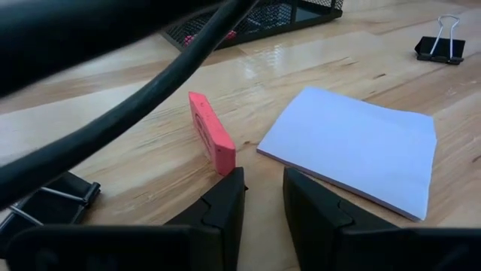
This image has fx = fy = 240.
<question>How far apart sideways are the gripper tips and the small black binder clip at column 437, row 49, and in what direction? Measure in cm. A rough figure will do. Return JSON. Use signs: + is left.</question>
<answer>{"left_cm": -13}</answer>
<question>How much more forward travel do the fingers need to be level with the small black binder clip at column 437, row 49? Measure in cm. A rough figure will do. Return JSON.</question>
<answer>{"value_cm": 9}</answer>
